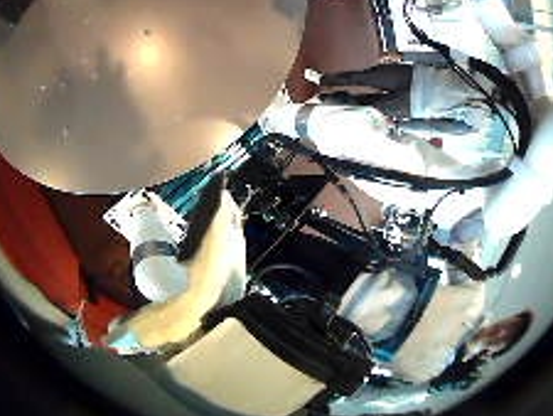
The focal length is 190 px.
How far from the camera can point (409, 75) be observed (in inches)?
28.10

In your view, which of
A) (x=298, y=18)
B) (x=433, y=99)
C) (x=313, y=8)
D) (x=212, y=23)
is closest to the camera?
(x=212, y=23)

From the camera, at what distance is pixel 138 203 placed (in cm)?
37.9

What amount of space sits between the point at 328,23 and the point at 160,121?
1914 millimetres

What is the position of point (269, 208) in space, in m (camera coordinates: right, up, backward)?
(-0.015, 0.000, -0.397)

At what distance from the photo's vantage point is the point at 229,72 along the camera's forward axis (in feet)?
0.971

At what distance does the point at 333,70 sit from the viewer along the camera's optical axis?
4.762ft

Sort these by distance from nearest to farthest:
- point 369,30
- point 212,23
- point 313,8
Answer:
1. point 212,23
2. point 313,8
3. point 369,30

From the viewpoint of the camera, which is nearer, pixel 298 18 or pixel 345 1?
pixel 298 18

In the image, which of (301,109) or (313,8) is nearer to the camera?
(301,109)

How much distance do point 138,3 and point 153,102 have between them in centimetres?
17.7

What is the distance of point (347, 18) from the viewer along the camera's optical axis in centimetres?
122.1

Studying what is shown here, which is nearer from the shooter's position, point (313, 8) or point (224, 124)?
point (224, 124)

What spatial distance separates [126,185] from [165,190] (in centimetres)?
12.2

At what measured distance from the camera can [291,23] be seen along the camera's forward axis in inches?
11.87

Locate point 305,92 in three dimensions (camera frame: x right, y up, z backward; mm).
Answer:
(258, 965, -1374)

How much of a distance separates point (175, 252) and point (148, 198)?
144 mm

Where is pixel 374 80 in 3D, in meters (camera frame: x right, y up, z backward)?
(0.662, 0.760, -0.907)

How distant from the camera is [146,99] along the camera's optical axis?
0.240m

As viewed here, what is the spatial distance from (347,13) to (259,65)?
7.072 ft

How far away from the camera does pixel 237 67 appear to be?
0.298 meters

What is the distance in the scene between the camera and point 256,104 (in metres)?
0.373

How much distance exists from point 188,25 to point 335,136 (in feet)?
1.157
